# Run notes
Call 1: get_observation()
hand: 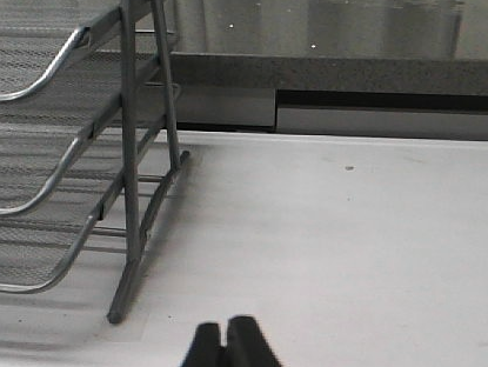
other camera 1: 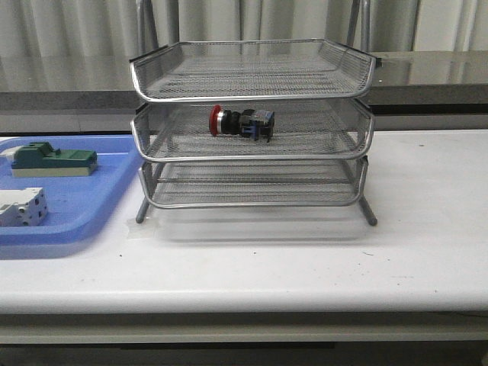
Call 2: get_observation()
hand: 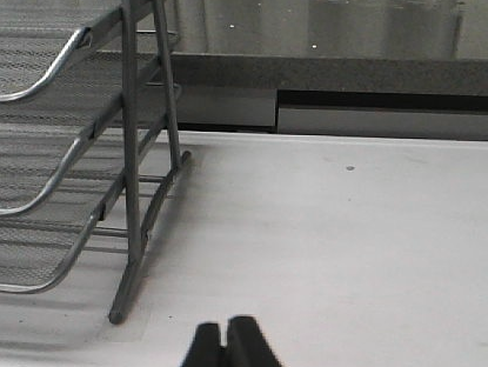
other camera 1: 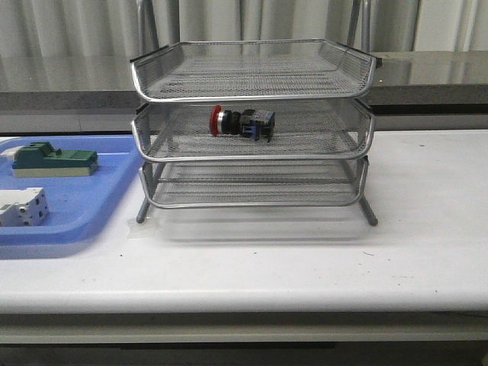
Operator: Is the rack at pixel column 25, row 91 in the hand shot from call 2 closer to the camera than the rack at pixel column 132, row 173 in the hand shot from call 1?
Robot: Yes
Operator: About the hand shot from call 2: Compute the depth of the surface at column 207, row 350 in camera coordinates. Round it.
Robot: Approximately 10 centimetres
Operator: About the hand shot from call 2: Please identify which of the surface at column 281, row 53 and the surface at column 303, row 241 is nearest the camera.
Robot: The surface at column 303, row 241
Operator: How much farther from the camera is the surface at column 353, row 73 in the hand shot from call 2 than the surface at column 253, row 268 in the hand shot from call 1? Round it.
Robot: 21 centimetres
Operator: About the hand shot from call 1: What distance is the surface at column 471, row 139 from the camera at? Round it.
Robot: Approximately 68 centimetres
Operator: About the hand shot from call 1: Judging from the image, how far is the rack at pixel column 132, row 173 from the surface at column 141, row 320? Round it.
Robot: Approximately 10 centimetres
